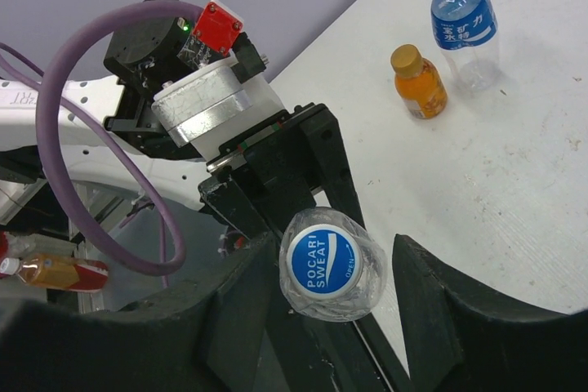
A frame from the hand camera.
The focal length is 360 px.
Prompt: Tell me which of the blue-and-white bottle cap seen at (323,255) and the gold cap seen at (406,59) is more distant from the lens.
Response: The gold cap.

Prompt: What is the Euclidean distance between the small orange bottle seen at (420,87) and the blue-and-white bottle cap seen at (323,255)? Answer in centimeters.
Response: Around 42.4cm, point to point.

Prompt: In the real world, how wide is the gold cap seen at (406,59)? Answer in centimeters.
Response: I'd estimate 3.9cm.

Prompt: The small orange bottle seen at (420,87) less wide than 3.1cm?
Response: no

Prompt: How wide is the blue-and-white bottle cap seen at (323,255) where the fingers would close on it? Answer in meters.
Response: I'd estimate 0.028m.

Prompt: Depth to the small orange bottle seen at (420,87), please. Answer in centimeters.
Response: It's about 50.2cm away.

